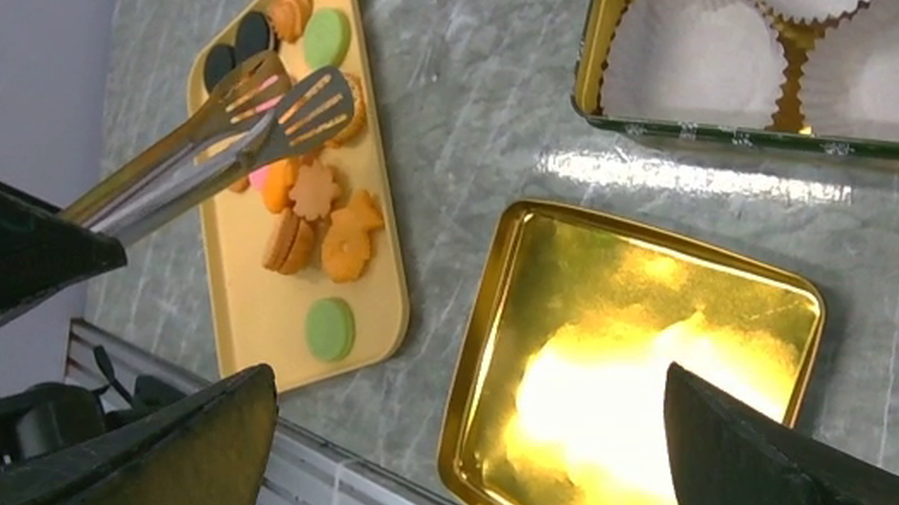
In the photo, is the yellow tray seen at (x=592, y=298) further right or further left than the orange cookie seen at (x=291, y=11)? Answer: right
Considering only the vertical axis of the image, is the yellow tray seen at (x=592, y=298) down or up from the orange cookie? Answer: down
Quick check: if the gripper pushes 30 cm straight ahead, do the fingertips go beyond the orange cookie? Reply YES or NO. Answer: NO
